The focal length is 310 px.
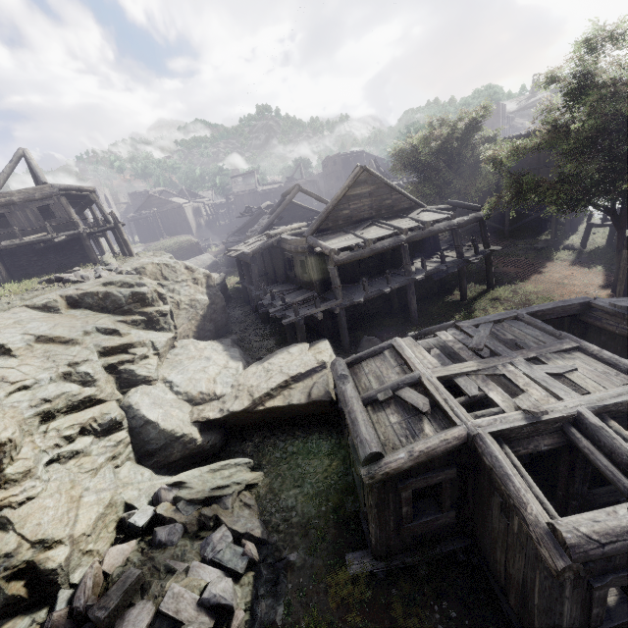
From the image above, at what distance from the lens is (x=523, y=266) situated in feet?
78.2

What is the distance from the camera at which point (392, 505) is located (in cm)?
702

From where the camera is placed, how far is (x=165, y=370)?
13609 mm

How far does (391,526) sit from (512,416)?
12.1 ft

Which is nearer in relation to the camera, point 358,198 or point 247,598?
point 247,598

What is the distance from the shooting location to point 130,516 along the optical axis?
28.7 feet

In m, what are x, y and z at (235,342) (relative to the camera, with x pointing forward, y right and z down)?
(18.81, -4.67, 1.73)

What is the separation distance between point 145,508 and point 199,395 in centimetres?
391

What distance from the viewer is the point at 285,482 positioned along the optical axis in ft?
32.9

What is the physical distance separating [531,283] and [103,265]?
87.4ft

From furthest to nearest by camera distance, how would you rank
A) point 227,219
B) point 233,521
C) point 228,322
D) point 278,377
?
point 227,219, point 228,322, point 278,377, point 233,521

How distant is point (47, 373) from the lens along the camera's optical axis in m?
9.34

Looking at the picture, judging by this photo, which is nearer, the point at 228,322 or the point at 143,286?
the point at 143,286

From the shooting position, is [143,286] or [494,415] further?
[143,286]

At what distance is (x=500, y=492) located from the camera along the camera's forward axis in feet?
19.6

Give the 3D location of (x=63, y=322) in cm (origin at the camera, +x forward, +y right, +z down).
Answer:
(1132, -904, 30)

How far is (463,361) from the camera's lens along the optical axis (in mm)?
9156

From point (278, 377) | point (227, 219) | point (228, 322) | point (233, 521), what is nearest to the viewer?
point (233, 521)

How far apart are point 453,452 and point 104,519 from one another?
355 inches

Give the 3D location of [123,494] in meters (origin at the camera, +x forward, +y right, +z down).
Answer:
(9.02, -5.48, 5.17)

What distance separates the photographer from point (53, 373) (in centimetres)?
944

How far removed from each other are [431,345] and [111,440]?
34.9ft

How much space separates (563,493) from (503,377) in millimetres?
2815
